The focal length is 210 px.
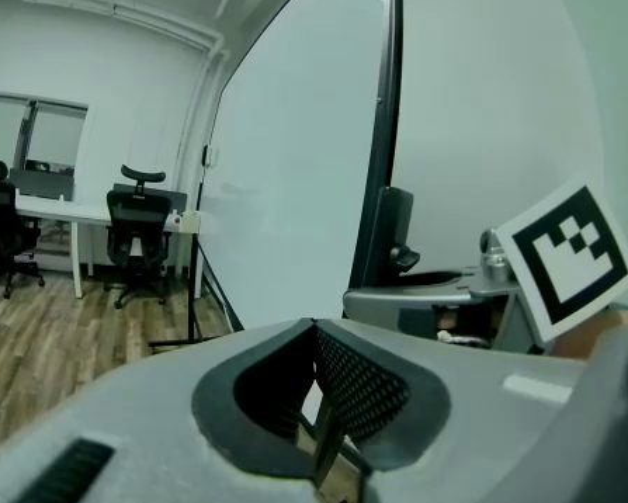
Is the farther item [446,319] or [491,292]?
[446,319]

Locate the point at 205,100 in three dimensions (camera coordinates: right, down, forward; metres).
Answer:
(-1.341, -1.801, 2.012)

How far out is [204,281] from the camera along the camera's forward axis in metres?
2.307

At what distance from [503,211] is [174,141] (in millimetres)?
2844

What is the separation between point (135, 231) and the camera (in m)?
1.455

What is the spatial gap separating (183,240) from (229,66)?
7.638 feet

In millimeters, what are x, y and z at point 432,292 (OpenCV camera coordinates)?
(78, 29, 132)

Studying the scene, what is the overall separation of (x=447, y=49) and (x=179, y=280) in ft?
9.538

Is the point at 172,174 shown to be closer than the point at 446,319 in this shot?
No

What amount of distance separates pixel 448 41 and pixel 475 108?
1.039ft

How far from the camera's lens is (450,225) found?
22.44 inches

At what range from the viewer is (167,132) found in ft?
6.183

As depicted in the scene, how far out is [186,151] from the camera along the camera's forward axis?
2.062 meters

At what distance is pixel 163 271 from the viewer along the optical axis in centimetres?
212.0

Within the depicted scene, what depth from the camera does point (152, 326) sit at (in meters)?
1.442

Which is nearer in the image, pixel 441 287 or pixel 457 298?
pixel 457 298

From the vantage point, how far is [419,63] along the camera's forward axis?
1.851 ft

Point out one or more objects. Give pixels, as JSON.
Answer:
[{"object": "whiteboard", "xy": [284, 186]}]
